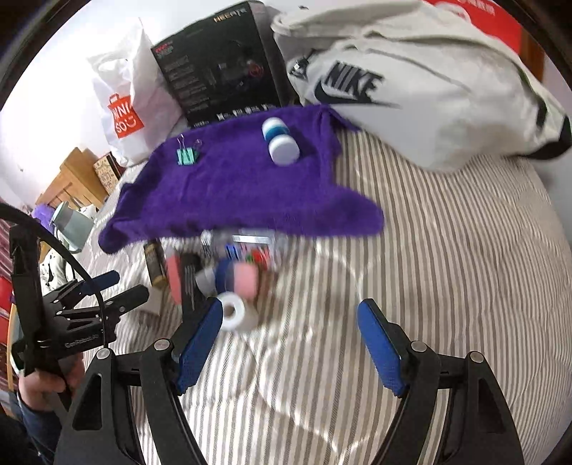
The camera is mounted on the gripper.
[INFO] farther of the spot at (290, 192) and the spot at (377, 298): spot at (290, 192)
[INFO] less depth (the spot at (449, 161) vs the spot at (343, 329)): spot at (343, 329)
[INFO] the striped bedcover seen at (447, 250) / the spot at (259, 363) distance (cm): 19.7
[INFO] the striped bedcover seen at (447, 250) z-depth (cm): 17.1
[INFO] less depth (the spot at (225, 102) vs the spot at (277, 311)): spot at (277, 311)
